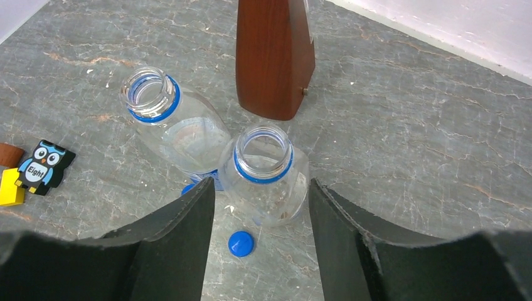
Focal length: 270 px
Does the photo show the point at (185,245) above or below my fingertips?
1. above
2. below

2

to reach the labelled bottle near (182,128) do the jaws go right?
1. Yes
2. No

2

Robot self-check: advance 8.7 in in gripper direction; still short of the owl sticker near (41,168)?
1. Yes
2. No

2

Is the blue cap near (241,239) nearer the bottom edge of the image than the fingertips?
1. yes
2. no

1

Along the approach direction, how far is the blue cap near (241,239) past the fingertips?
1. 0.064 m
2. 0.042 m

2

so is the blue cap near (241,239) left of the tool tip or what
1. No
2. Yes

2

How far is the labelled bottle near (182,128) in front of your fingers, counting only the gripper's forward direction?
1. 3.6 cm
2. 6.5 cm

1

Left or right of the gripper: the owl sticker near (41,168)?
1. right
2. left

2

